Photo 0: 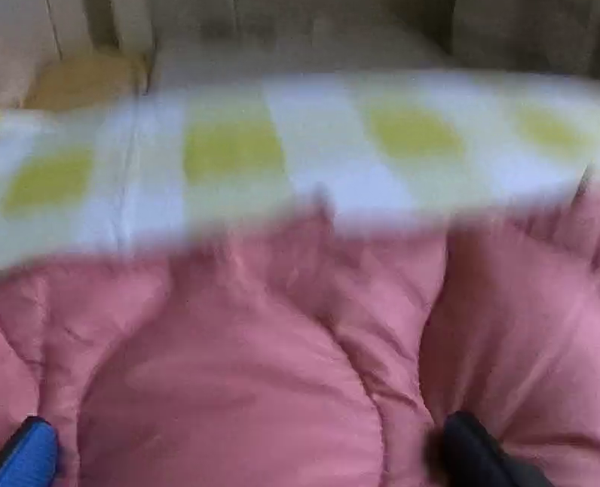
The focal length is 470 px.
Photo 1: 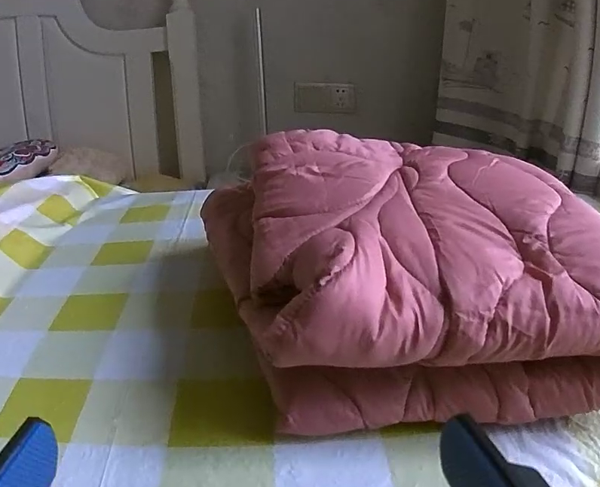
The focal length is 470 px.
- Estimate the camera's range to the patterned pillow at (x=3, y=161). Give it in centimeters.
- 94.3 cm.
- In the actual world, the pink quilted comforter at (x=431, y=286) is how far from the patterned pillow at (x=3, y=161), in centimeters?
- 109.9 cm.
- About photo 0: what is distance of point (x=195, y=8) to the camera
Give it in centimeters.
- 90.0 cm.
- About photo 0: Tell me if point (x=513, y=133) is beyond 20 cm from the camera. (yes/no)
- Yes.
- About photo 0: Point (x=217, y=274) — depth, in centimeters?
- 13.6 cm.
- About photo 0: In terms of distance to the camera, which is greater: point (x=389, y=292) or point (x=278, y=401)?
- Point (x=389, y=292).
